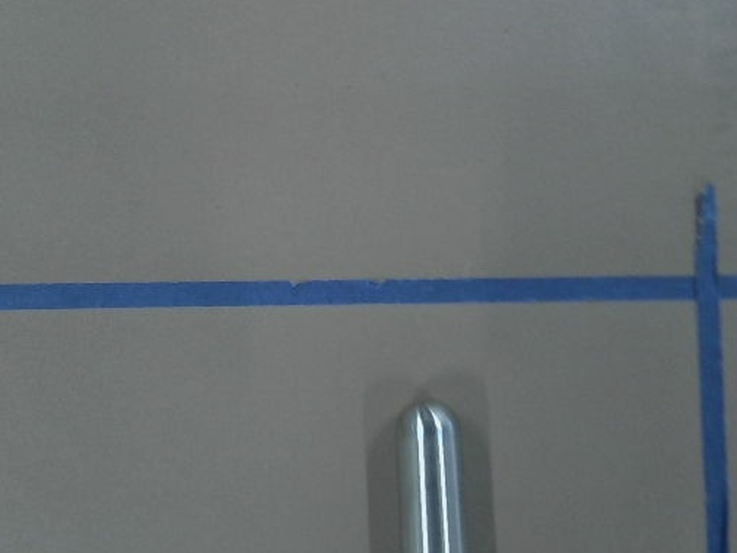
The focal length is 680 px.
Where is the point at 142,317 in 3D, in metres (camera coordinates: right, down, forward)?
(-0.086, 0.016, 0.256)

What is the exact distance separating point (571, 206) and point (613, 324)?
49 mm

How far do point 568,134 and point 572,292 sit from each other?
62 millimetres

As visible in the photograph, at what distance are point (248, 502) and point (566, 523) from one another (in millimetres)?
123

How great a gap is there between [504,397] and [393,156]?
0.339 ft

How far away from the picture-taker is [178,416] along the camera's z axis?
255mm

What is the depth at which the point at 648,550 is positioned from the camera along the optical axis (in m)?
0.265

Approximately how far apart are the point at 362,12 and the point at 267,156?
0.068 meters

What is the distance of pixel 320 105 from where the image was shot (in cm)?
26.5

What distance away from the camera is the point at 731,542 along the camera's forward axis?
0.268 metres

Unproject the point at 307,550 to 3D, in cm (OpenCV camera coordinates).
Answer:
(-2.3, 10.4, 25.6)

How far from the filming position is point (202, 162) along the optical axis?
0.261 m

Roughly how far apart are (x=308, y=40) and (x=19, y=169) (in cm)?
12.2

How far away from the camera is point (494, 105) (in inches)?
10.64

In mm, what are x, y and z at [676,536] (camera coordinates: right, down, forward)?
(120, 101, 266)

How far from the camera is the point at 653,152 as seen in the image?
0.274 metres

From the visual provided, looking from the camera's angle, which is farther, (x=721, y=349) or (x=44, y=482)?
(x=721, y=349)

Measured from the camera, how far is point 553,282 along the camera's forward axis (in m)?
0.268

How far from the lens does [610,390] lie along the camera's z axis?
268 millimetres
